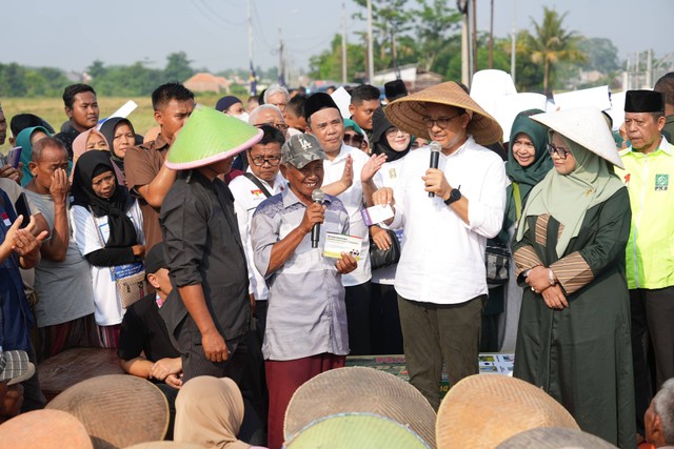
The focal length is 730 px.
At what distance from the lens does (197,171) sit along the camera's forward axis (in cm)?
352

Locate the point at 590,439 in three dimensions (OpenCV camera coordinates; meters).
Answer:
(0.77, 0.66, 2.24)

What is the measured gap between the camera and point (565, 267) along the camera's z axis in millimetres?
3611

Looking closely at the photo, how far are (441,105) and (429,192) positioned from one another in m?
0.49

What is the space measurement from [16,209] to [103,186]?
0.72 m

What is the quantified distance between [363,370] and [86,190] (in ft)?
8.44

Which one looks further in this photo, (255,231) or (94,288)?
(94,288)

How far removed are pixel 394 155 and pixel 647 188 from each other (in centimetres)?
210

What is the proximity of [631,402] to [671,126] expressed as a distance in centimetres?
238

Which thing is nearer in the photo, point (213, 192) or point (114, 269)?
point (213, 192)

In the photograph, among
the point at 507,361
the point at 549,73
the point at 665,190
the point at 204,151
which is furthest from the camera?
the point at 549,73

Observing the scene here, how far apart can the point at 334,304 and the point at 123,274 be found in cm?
170

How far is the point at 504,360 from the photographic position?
528 cm

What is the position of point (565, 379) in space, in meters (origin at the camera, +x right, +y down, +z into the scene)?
(1.16, 0.79, 3.74)

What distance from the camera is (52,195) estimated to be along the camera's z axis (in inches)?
182

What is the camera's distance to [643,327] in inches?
175

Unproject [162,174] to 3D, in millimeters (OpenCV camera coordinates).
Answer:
(-1004, -291, 4230)

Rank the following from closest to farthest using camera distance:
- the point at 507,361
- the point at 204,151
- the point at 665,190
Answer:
the point at 204,151 < the point at 665,190 < the point at 507,361

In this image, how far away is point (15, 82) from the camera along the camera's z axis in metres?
75.2

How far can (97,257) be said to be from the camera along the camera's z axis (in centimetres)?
472

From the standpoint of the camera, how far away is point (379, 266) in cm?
522

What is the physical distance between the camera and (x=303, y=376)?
12.4 ft
